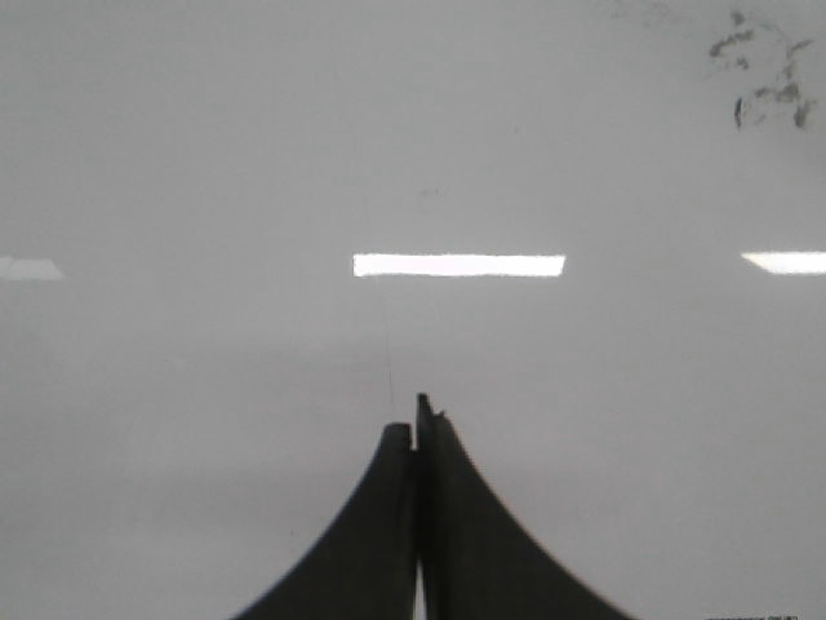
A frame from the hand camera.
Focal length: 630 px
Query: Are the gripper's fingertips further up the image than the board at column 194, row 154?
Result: No.
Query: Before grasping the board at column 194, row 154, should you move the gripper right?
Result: no
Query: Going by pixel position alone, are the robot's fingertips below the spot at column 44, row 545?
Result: No.
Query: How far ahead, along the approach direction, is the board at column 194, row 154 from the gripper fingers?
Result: 0.228 m more.
